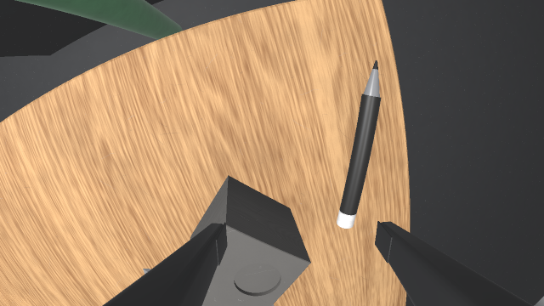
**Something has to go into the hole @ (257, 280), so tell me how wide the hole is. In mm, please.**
31 millimeters

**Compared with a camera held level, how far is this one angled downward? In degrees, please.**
71 deg

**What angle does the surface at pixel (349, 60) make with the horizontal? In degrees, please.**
0 deg

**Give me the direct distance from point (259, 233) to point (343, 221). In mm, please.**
100 millimeters

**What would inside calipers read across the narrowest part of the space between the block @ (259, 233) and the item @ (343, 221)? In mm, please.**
45 millimeters

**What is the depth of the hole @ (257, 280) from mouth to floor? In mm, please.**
3 millimeters

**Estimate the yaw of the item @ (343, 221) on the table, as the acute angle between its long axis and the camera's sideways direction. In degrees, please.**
84 deg

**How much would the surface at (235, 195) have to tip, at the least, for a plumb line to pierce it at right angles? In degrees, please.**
90 deg

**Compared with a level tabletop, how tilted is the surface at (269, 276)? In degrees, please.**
0 deg

